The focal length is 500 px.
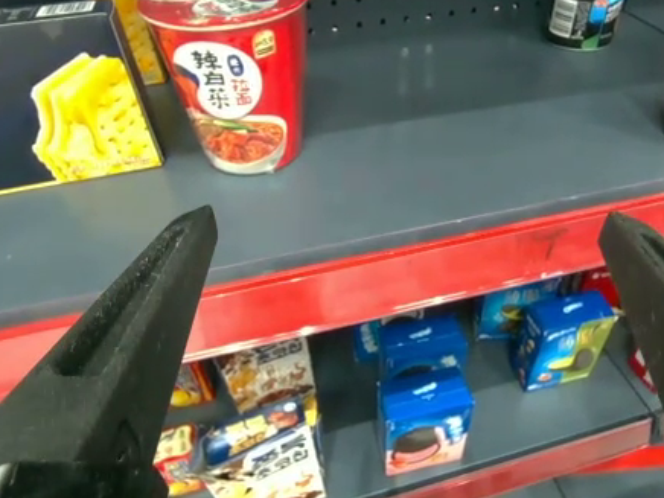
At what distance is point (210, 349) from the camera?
282 mm

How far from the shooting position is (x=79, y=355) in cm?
8.6

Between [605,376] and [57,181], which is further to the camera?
[605,376]

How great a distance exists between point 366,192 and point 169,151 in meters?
0.156

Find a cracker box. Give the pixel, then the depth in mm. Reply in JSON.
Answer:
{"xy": [11, 104], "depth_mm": 311}

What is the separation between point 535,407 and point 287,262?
1.649 feet

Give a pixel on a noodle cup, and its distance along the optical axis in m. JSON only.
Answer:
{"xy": [229, 66], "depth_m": 0.287}

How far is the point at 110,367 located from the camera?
0.271ft

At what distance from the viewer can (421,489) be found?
1.897 feet

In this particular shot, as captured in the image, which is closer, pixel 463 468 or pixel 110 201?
pixel 110 201

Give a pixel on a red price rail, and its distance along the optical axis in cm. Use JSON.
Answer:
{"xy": [491, 256], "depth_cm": 29.7}

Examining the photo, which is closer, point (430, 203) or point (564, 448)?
point (430, 203)

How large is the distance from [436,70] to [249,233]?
249 mm

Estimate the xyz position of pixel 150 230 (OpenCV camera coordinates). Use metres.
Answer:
(-0.109, -0.011, 0.308)

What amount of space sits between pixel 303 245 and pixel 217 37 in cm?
12.1

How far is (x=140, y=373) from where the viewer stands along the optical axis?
88mm

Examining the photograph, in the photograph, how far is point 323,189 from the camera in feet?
1.051

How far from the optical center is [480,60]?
1.470 ft

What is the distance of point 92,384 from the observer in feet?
0.260

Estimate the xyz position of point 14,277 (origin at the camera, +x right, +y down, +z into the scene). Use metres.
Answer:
(-0.176, 0.016, 0.288)
